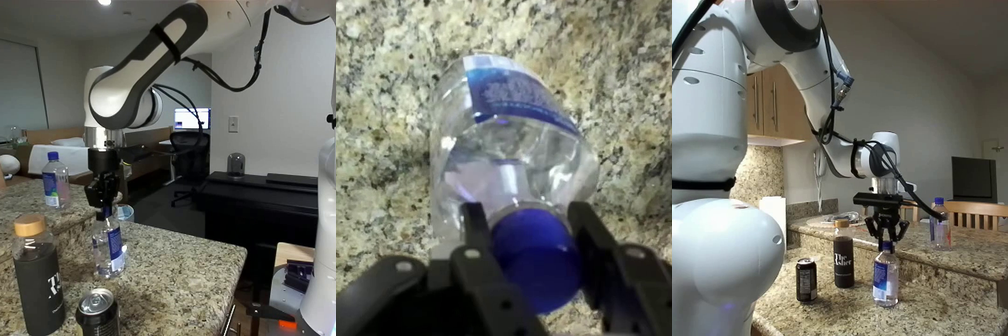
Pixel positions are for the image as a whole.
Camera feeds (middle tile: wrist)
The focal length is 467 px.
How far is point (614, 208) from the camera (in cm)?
34.4
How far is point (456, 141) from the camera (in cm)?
18.4
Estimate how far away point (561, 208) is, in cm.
17.1
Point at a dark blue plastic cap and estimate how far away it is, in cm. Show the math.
Pixel: (538, 259)
Endpoints: (511, 213), (566, 303)
Apparent span = √((566 - 511)² + (303 - 213)²) = 105 px
Real span ≈ 3.3 cm
Distance = focal length · real span / apparent span = 467 · 3.3 / 105 = 14.7 cm
